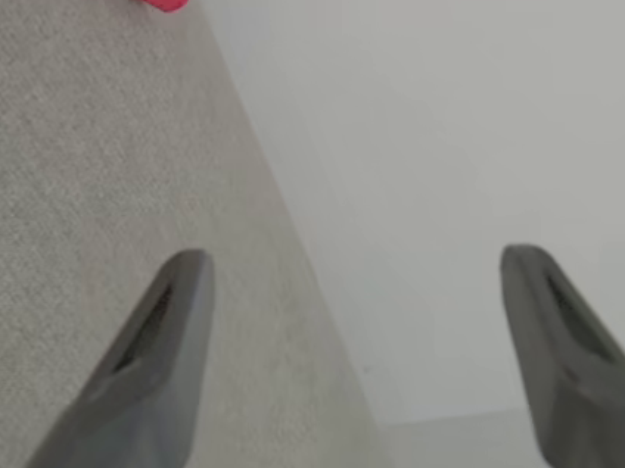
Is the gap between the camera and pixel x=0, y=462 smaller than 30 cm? Yep.
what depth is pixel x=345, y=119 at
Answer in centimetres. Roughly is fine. 62
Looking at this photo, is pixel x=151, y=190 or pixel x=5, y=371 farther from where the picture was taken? pixel x=151, y=190
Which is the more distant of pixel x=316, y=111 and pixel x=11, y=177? pixel x=316, y=111
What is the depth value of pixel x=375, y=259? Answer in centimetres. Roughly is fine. 71
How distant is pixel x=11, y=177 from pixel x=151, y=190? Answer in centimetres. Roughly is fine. 8
